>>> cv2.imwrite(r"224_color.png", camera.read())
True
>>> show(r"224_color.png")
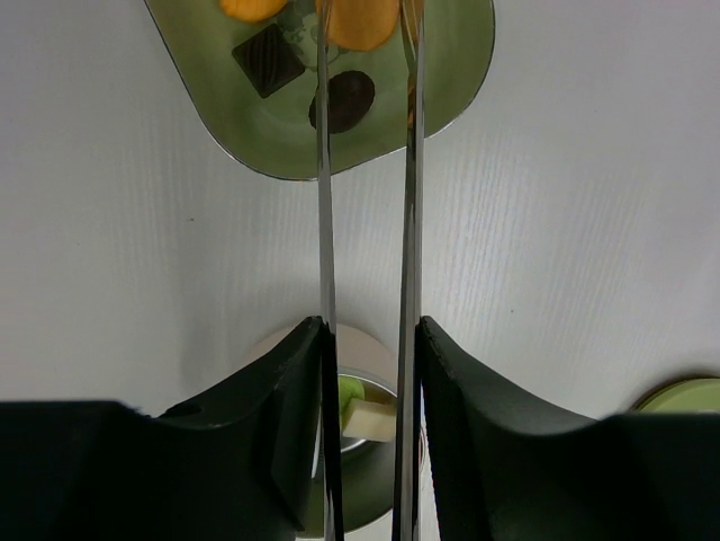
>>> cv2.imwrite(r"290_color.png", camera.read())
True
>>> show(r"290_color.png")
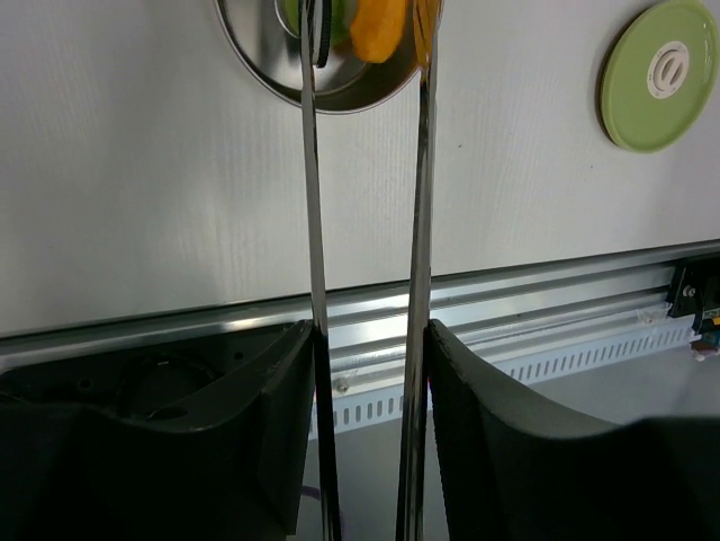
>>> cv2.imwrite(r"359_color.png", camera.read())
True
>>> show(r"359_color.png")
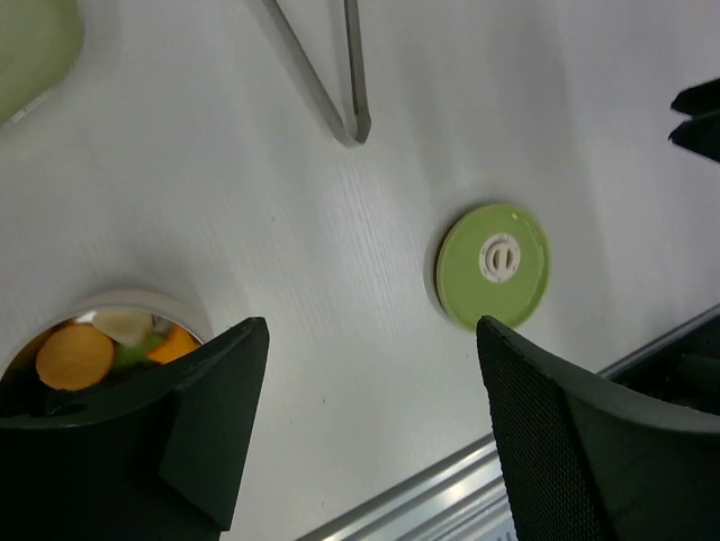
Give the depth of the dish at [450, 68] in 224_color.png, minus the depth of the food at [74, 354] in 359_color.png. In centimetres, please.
-3.4cm
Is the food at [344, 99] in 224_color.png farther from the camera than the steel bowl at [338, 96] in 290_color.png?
no
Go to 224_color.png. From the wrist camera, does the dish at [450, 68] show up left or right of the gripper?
right
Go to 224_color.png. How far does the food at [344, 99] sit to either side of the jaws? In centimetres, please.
left 1.4cm
